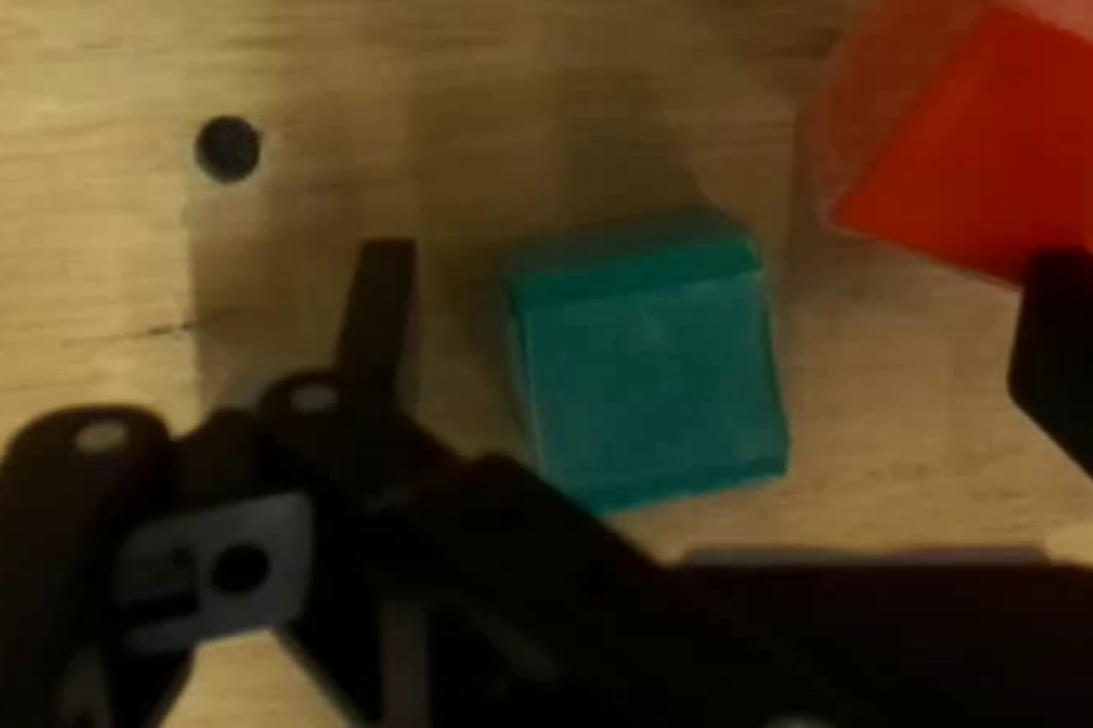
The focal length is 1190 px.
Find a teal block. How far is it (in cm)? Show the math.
Pixel: (650, 377)
Edge pixels: (512, 388), (770, 336)
Size in pixels = √((770 - 512)² + (388 - 336)²) = 263 px
Real size ≈ 3.2 cm
Distance from the camera = focal length · real size / size in pixels = 1190 · 3.2 / 263 = 14.5 cm
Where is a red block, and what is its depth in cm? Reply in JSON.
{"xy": [1040, 101], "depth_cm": 13.0}
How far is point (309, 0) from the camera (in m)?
0.164
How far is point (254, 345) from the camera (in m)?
0.171
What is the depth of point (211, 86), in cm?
16.5
